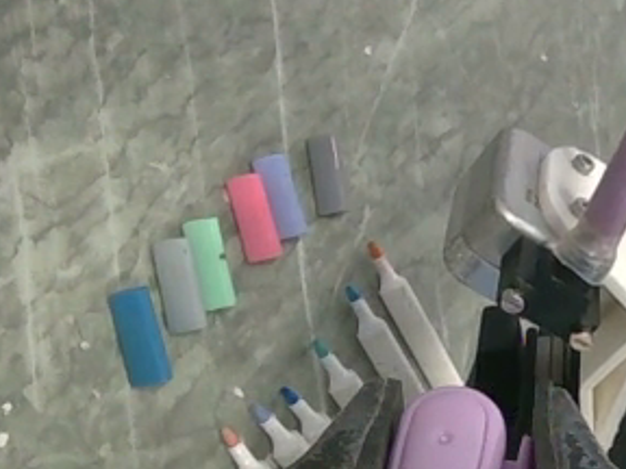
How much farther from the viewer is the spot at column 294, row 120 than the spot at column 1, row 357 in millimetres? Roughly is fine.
84 mm
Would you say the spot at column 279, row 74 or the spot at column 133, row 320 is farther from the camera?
The spot at column 279, row 74
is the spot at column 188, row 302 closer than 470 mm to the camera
Yes
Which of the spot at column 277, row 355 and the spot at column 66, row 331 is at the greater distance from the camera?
The spot at column 277, row 355
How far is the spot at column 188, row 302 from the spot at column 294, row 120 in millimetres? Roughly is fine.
89 mm
